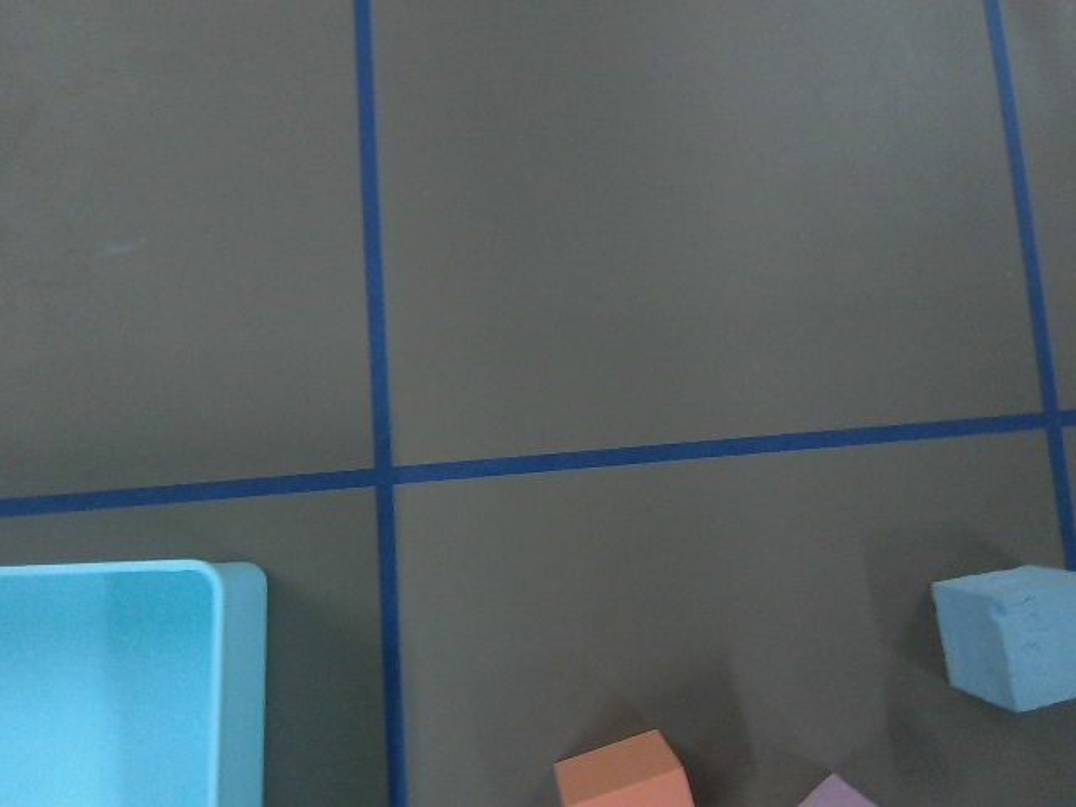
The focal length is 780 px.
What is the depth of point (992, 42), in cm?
50.1
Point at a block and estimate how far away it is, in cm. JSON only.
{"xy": [1006, 622], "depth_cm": 40.3}
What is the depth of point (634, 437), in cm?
45.6
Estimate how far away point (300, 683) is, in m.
0.43
